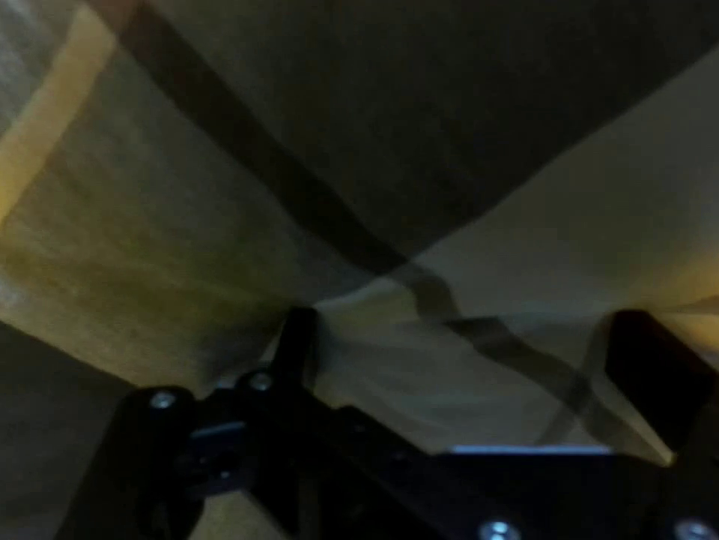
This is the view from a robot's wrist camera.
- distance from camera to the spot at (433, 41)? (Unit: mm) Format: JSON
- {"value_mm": 98}
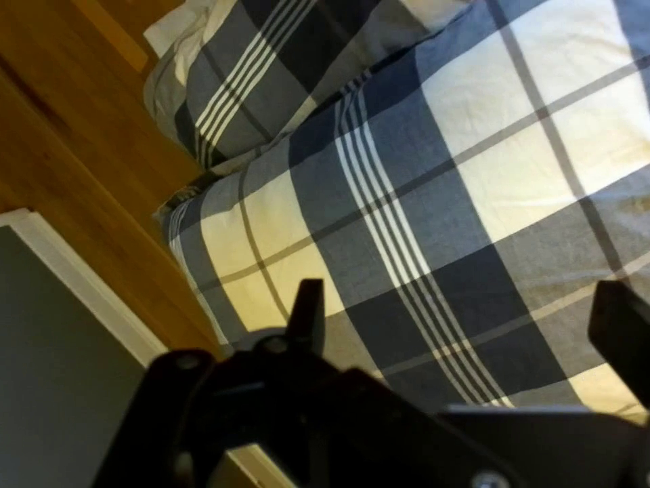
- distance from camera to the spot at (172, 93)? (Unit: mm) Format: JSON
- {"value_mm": 736}
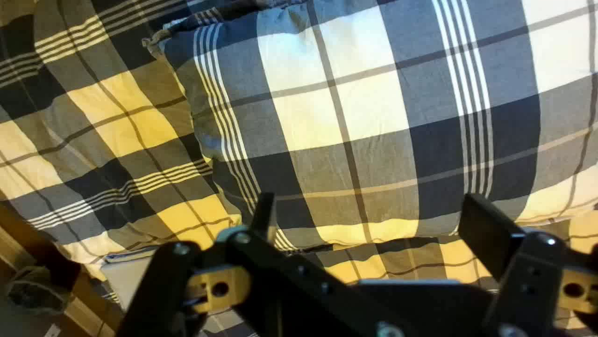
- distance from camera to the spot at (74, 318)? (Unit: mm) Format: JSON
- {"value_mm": 1816}
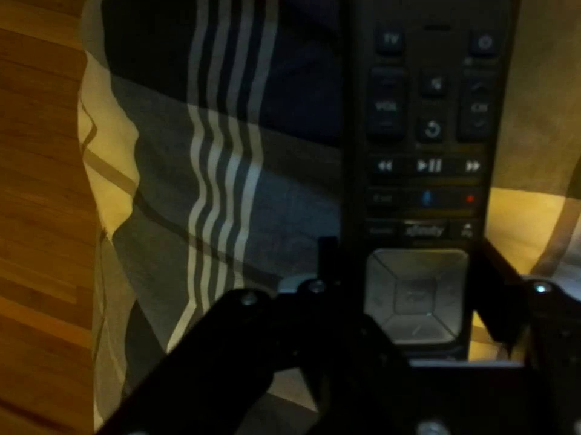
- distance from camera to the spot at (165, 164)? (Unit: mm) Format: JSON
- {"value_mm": 239}
